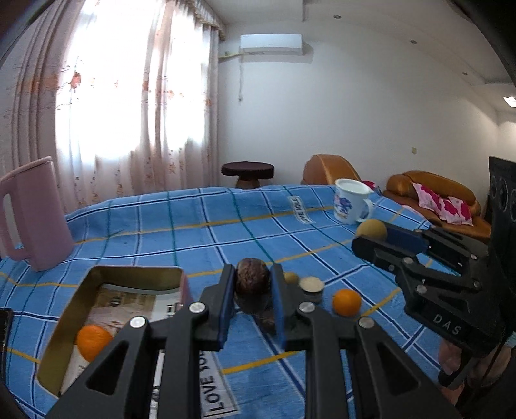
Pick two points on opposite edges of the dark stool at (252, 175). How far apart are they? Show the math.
Real size: about 54.2 cm
Opposite edges: (224, 175), (273, 175)
Size in pixels = 273 - 224 = 49 px
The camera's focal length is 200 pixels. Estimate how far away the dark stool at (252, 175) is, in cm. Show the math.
Distance from the camera = focal length * real size / size in pixels = 200 * 54.2 / 49 = 221.2 cm
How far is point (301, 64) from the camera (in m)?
1.898
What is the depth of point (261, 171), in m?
2.092
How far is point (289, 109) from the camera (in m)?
2.200
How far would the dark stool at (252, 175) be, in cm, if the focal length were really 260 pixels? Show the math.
Distance from the camera = focal length * real size / size in pixels = 260 * 54.2 / 49 = 287.6 cm
